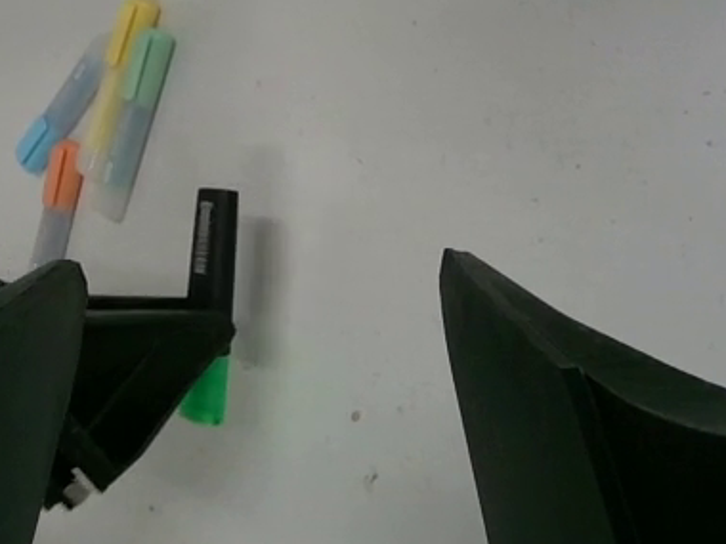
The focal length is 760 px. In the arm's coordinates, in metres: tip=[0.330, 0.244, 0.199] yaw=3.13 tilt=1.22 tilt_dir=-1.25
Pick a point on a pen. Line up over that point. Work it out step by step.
Pen: at (146, 67)
Spot straight below the gripper: (594, 298)
Offset right in the picture ≈ -0.237 m
Offset up in the picture ≈ 0.144 m
Picture right, in the arm's axes = (cos(yaw), sin(yaw)) = (cos(3.13), sin(3.13)) = (-1.000, 0.012)
Picture up, in the arm's axes = (-sin(yaw), cos(yaw)) = (-0.012, -1.000)
Move = offset right * picture right + offset up * picture up = -0.237 * (-1.000, 0.012) + 0.144 * (-0.012, -1.000) = (0.235, -0.147) m
New position = tip + move = (0.330, 0.244) + (0.235, -0.147) = (0.565, 0.097) m
Distance to move = sqrt(0.235^2 + (-0.147)^2) = 0.277 m
Lined up before moving (within 0.02 m)? 0.277 >= 0.02, so no
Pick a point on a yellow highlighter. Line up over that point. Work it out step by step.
Yellow highlighter: at (142, 10)
Spot straight below the gripper: (594, 298)
Offset right in the picture ≈ -0.241 m
Offset up in the picture ≈ 0.181 m
Picture right, in the arm's axes = (cos(yaw), sin(yaw)) = (cos(3.13), sin(3.13)) = (-1.000, 0.012)
Picture up, in the arm's axes = (-sin(yaw), cos(yaw)) = (-0.012, -1.000)
Move = offset right * picture right + offset up * picture up = -0.241 * (-1.000, 0.012) + 0.181 * (-0.012, -1.000) = (0.239, -0.184) m
New position = tip + move = (0.330, 0.244) + (0.239, -0.184) = (0.569, 0.060) m
Distance to move = sqrt(0.239^2 + (-0.184)^2) = 0.302 m
Lined up before moving (within 0.02 m)? 0.302 >= 0.02, so no
